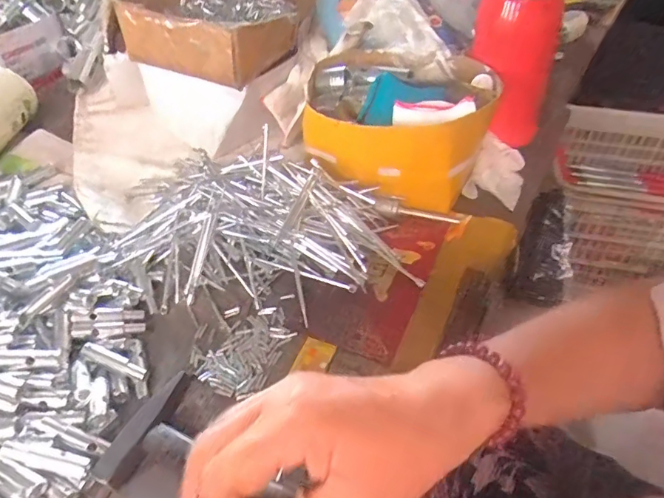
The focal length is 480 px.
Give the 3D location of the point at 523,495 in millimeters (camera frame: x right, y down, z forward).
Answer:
(170, 219, 429)

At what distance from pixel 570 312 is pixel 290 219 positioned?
0.751ft

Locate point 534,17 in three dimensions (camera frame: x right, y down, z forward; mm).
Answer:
(199, -228, 474)

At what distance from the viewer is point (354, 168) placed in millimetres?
458

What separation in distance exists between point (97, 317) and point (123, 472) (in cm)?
12.6

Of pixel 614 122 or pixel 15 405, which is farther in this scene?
pixel 614 122

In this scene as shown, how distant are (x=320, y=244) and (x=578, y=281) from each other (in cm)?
87.7

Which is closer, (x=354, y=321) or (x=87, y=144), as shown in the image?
(x=354, y=321)

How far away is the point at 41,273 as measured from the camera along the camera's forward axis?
37.7 centimetres

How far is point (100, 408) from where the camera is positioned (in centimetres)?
31.7

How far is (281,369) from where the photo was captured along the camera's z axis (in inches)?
13.91

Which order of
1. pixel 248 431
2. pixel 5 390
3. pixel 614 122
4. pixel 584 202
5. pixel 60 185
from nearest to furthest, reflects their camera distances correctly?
pixel 248 431 < pixel 5 390 < pixel 60 185 < pixel 584 202 < pixel 614 122

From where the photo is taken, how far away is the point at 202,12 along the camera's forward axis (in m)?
0.572

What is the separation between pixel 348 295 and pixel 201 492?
0.212 metres

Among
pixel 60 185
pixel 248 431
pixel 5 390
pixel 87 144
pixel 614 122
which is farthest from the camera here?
pixel 614 122

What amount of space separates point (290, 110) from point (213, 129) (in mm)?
88

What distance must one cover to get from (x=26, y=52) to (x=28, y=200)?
0.909ft

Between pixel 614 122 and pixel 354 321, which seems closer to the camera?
pixel 354 321

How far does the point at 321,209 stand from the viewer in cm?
43.3

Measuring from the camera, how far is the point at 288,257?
16.29 inches

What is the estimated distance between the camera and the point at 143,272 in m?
0.411

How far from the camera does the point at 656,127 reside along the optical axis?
3.805ft

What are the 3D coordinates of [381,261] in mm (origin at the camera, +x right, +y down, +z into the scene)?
(43, 10, 415)
